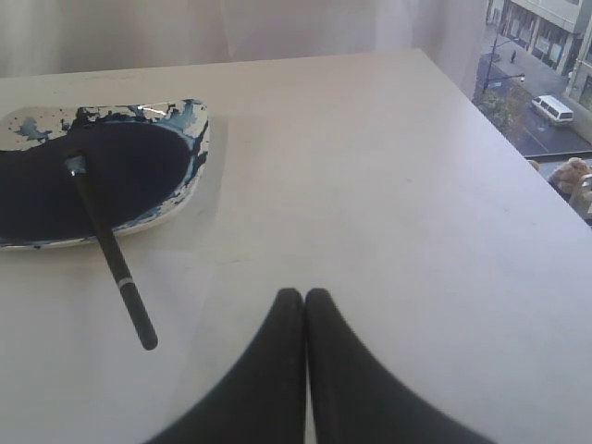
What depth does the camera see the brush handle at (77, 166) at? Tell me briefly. 18 inches from the camera.
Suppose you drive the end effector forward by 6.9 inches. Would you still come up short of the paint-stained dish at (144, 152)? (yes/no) yes
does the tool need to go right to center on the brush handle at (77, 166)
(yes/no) no
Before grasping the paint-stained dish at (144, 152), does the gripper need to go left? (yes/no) yes
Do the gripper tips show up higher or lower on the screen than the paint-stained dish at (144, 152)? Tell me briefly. The gripper tips are lower in the image.
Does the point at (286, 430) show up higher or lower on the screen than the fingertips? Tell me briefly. The point at (286, 430) is lower in the photo.
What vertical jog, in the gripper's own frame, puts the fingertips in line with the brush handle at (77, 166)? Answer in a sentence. Move 2 inches down.
